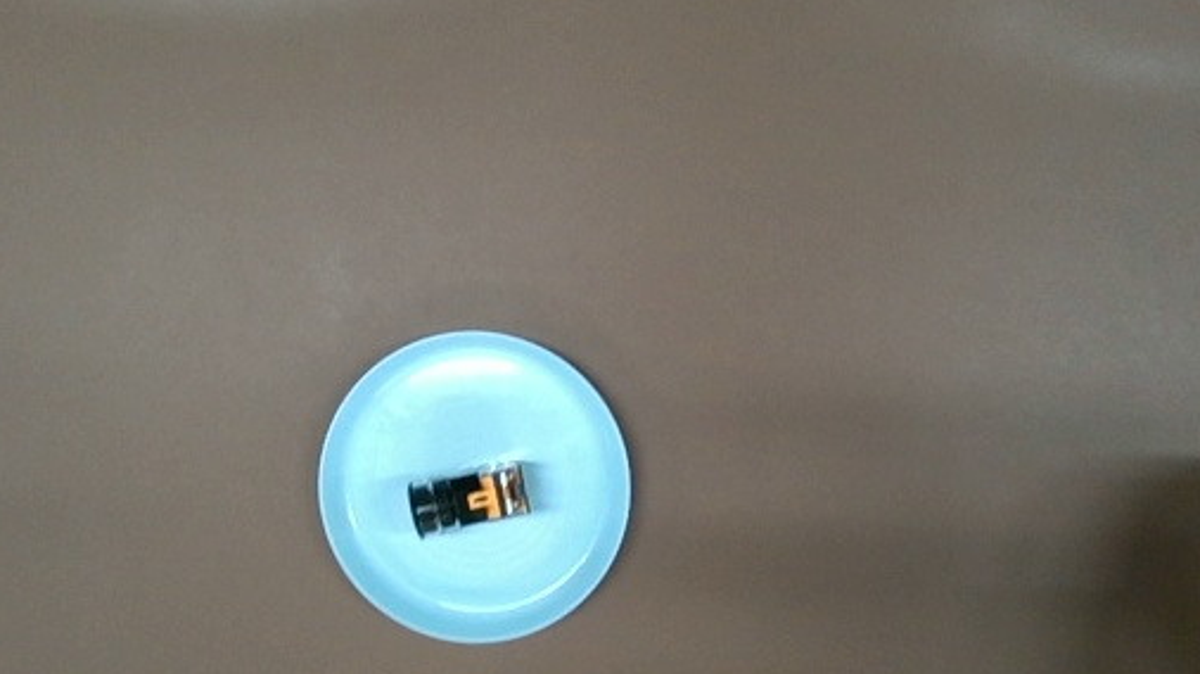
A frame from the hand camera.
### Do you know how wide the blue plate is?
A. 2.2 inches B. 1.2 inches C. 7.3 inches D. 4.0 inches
C

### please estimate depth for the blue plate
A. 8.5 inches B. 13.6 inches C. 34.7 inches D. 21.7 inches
D

